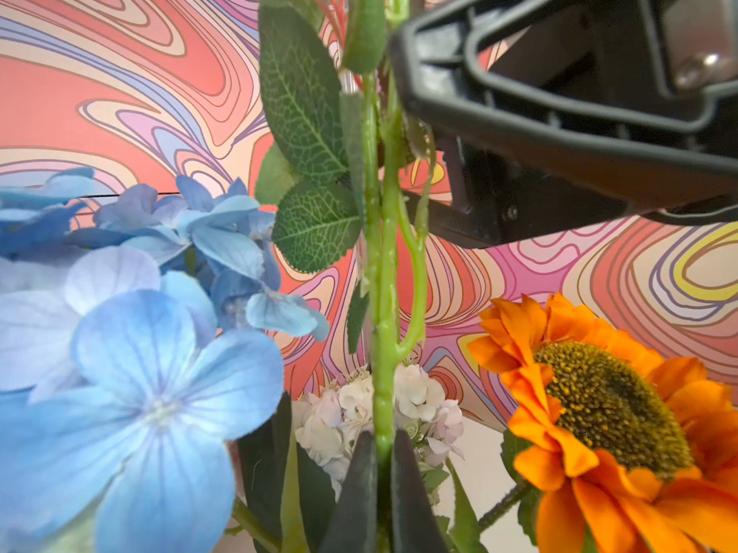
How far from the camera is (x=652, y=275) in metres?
0.473

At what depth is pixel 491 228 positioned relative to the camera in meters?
0.139

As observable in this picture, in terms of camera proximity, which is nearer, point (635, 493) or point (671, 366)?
point (635, 493)

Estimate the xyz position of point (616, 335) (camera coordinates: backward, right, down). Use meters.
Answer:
(-0.156, 0.127, 0.028)

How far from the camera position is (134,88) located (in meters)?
0.548

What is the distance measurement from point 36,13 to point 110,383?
0.679m

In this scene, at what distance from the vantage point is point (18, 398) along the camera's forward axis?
7.7 cm

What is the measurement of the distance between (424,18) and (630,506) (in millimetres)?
136

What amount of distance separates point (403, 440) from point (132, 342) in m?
0.074

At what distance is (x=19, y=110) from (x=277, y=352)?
63.8 cm

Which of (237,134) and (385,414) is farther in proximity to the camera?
(237,134)

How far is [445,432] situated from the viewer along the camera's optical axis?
0.812 feet

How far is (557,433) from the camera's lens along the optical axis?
0.356ft

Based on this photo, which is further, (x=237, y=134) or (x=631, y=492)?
(x=237, y=134)

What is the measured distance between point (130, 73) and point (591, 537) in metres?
0.758

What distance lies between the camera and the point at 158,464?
0.079m

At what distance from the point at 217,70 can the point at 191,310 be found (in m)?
0.707

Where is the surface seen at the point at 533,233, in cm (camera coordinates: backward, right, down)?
(-12.5, 6.6, -1.6)

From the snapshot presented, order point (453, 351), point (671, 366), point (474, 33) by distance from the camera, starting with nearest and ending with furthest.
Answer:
point (474, 33), point (671, 366), point (453, 351)

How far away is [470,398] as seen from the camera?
77.3cm

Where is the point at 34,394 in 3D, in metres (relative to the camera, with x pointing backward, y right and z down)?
(-0.078, -0.079, 0.026)

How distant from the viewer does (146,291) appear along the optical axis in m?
0.089

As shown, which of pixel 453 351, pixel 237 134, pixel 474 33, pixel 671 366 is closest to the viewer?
pixel 474 33
